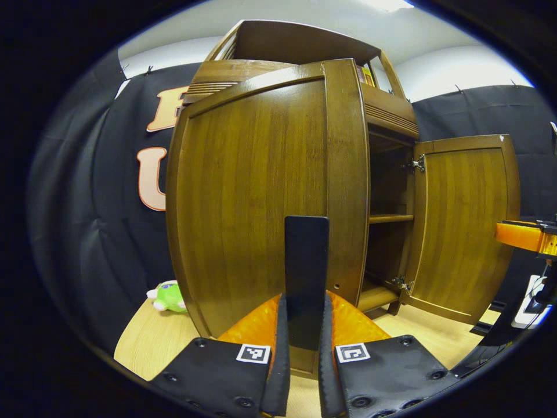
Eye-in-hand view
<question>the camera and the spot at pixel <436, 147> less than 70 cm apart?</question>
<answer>yes</answer>
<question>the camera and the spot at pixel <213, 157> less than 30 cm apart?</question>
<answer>yes</answer>
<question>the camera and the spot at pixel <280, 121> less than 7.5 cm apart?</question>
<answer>no</answer>
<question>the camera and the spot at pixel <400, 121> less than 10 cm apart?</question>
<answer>no</answer>
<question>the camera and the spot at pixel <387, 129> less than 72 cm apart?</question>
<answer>yes</answer>
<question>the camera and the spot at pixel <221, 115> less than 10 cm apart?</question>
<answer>no</answer>
